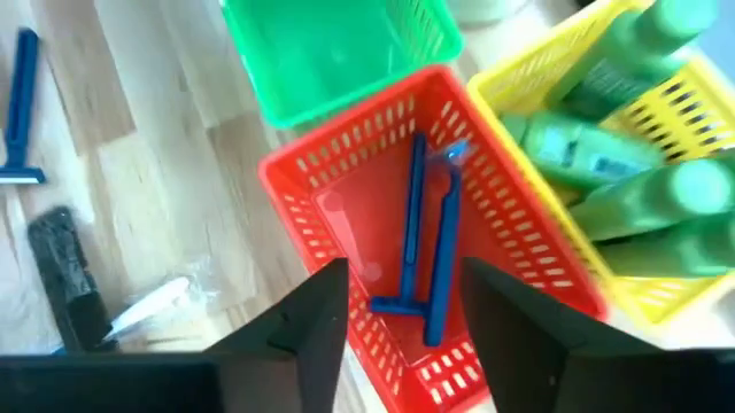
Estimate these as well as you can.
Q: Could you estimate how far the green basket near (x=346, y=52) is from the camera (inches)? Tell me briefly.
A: Estimated at 10.3 inches.
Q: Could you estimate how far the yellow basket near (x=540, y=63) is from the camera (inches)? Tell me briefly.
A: Estimated at 8.4 inches.
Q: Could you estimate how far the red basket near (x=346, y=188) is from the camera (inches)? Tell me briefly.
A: Estimated at 9.5 inches.
